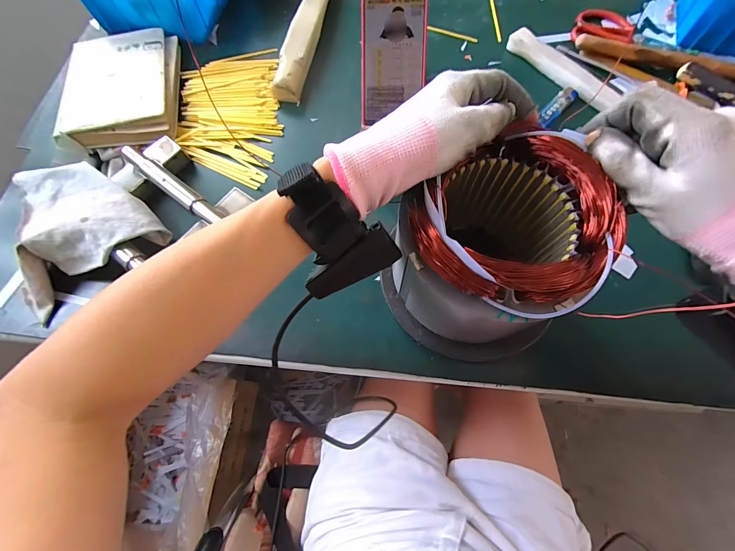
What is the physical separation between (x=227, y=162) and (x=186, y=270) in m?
0.332

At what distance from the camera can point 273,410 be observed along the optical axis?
100.4 centimetres

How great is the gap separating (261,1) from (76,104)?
37.8cm

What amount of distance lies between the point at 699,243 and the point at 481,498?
0.401 meters

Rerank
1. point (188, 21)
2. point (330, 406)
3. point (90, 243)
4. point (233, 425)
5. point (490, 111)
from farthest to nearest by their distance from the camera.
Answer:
point (330, 406) > point (233, 425) > point (188, 21) > point (90, 243) > point (490, 111)

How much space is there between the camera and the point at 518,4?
57.1cm

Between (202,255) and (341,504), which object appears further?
(341,504)

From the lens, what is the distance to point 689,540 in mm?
828

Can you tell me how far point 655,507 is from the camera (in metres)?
0.867

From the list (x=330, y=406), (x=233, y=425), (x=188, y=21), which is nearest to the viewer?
(x=188, y=21)

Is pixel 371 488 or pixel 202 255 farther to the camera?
pixel 371 488

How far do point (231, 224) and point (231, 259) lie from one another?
0.063 feet

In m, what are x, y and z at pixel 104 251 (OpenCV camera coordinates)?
(-0.286, -0.026, 0.357)

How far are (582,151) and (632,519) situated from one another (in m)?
1.122

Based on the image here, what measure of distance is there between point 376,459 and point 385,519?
0.225ft

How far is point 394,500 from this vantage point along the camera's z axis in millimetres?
436

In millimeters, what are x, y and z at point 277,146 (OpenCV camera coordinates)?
(-126, -180, 462)

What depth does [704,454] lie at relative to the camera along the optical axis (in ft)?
2.747

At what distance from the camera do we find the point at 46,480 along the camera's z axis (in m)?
0.142

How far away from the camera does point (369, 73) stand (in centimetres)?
42.3

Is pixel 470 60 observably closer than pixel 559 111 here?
No

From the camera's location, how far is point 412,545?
367mm

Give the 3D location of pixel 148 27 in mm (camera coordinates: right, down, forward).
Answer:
(-351, -397, 527)
